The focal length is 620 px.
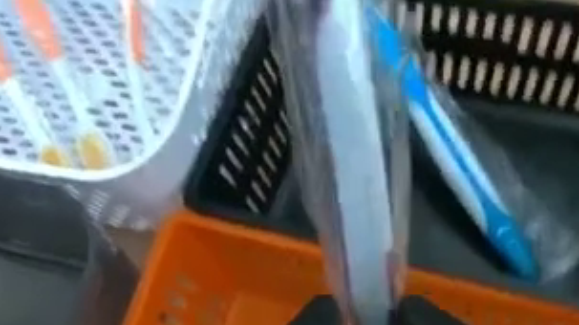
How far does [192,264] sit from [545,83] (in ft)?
0.51

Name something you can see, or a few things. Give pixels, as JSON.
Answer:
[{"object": "wrapped toothbrush", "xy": [333, 153]}]

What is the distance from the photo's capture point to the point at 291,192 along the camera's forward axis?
0.26 m

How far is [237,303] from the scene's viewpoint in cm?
24.6

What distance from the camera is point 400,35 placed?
24.1 centimetres

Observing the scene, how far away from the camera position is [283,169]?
0.26 m

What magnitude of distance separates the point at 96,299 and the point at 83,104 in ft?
0.42

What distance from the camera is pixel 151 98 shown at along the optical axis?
0.30 metres

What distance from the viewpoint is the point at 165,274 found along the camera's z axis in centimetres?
20.5

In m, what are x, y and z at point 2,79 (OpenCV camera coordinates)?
(-0.127, -0.036, 0.279)

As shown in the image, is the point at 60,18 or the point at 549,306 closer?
the point at 549,306

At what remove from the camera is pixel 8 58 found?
28.4 centimetres

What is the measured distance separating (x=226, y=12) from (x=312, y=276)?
0.10 m

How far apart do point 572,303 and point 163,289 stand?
5.05 inches

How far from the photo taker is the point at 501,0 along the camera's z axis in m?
0.23

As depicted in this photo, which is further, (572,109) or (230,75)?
(572,109)

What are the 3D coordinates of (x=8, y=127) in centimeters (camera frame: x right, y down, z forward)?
(-13.8, -1.7, 30.9)

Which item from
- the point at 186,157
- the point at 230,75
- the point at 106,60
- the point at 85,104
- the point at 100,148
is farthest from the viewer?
the point at 106,60
